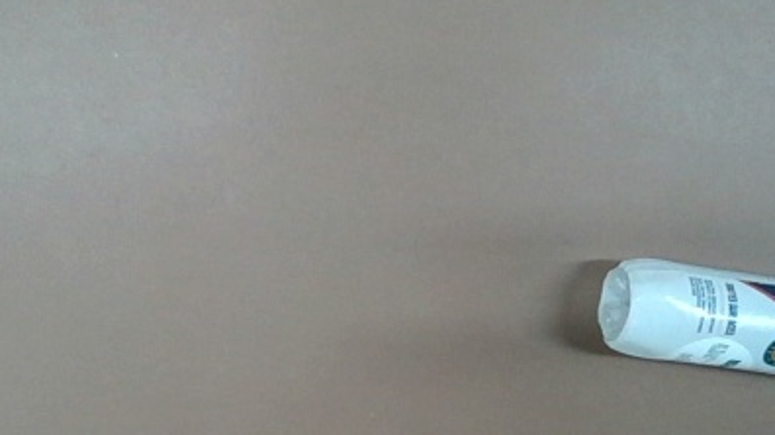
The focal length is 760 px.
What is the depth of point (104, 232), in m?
0.605
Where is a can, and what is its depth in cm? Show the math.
Location: (680, 312)
Edge pixels: (755, 370), (767, 277)
Size in pixels = √((767 − 755)² + (370 − 277)²) = 94 px
True size ≈ 7.0 cm
Distance = focal length × true size ÷ size in pixels = 760 × 7.0 ÷ 94 = 56.6 cm
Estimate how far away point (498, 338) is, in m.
0.623
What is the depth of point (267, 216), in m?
0.605
